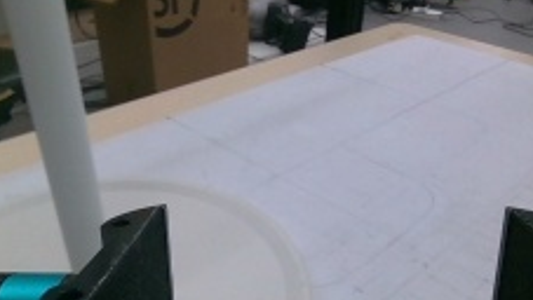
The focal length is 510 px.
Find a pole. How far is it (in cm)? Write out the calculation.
Pixel: (43, 85)
Edges: (28, 104), (80, 92)
Apparent span = √((80 - 28)² + (104 - 92)²) = 53 px
Physical span ≈ 1.9 cm
Distance from the camera = focal length × physical span / apparent span = 510 × 1.9 / 53 = 18.3 cm
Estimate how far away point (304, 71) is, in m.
0.54
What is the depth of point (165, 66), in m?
1.76
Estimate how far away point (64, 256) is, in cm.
26.6
